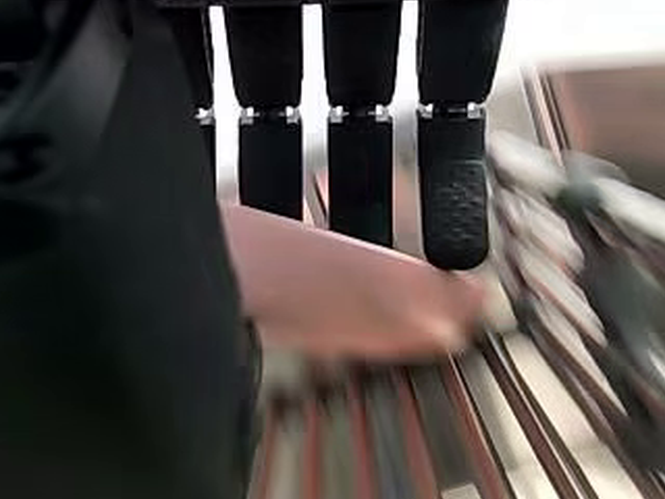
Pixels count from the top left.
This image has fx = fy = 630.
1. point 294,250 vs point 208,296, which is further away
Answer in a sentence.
It would be point 294,250.
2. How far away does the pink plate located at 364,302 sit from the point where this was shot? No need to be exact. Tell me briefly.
Estimated at 12cm.
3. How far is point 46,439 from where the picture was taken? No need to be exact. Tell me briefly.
6cm, roughly.
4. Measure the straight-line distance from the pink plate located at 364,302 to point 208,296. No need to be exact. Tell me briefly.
Just about 6cm.
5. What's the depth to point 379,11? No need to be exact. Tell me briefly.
Around 13cm.
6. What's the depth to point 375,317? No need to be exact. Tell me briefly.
Roughly 12cm from the viewpoint.
